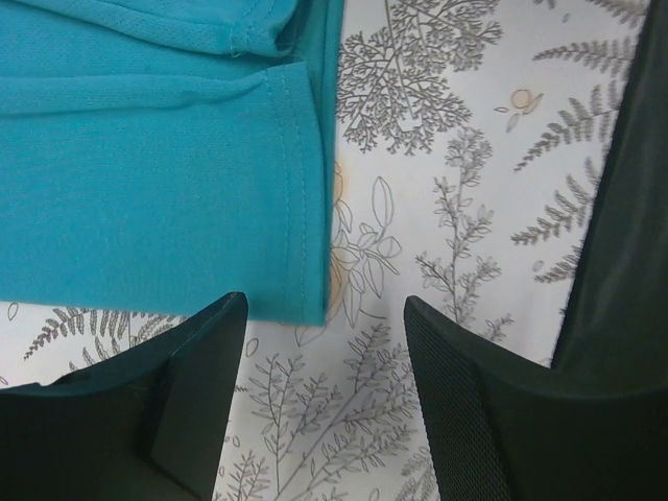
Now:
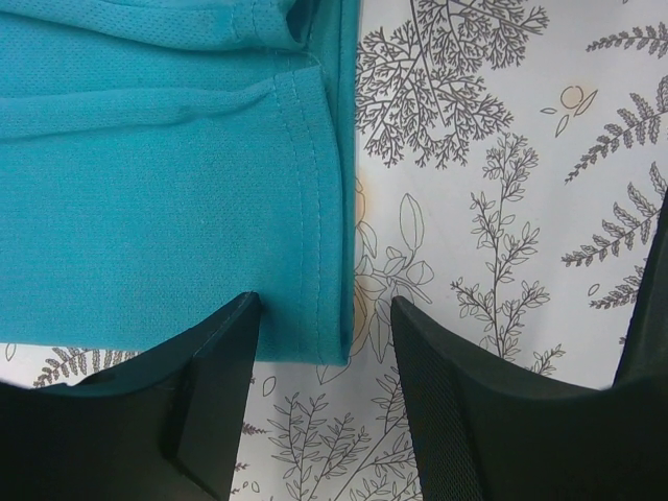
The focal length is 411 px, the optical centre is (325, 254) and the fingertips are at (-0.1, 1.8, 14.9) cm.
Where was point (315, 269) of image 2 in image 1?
[297, 240]
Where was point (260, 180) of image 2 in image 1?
[250, 160]
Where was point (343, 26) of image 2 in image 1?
[328, 30]
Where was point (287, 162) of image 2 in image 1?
[275, 145]
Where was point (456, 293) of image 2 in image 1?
[420, 266]
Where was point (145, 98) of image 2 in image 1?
[151, 83]
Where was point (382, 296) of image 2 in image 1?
[355, 267]
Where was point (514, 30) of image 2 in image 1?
[473, 40]
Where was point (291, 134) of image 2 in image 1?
[280, 120]
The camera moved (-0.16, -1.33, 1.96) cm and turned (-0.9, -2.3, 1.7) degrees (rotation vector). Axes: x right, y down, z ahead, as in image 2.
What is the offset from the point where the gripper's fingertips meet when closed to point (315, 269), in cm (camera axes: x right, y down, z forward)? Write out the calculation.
Match in image 1: (297, 240)
Lens distortion: small
Without the rotation = (297, 240) rotated by (0.9, 2.3, -1.7) degrees = (313, 234)
Parallax in y = 234 - 269 = -35 px
Pixels from centre = 234 - 254 = -20 px
Depth = (focal length * move down - pixels from centre * move ahead) / parallax = (411 * (-1.33) - (-20) * 1.96) / (-35) = (-546.63 - (-39.2)) / (-35) = -507.43 / (-35) = 14.5 cm
Right of the camera = (x - centre x) * depth / focal length = (315 - 325) * 14.5 / 411 = -0.4 cm
Down from the camera = (y - centre y) * depth / focal length = (269 - 254) * 14.5 / 411 = 0.5 cm
From the fingertips = (right, down, depth) - fingertips = (-0.4, 0.5, 14.5) - (-0.1, 1.8, 14.9) = (-0.3, -1.3, -0.4) cm
Is that point where the fingertips would close? maybe
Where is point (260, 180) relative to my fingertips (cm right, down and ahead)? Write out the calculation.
Match in image 1: (250, 160)
Lens distortion: small
Without the rotation = (250, 160) rotated by (0.9, 2.3, -1.7) degrees = (264, 156)
Parallax in y = 156 - 180 = -24 px
Pixels from centre = 156 - 254 = -98 px
Depth = (focal length * move down - pixels from centre * move ahead) / parallax = (411 * (-1.33) - (-98) * 1.96) / (-24) = (-546.63 - (-192.08)) / (-24) = -354.55 / (-24) = 14.8 cm
Right of the camera = (x - centre x) * depth / focal length = (260 - 325) * 14.8 / 411 = -2.3 cm
Down from the camera = (y - centre y) * depth / focal length = (180 - 254) * 14.8 / 411 = -2.7 cm
From the fingertips = (right, down, depth) - fingertips = (-2.3, -2.7, 14.8) - (-0.1, 1.8, 14.9) = (-2.2, -4.5, -0.1) cm
Is that point where the fingertips would close? no
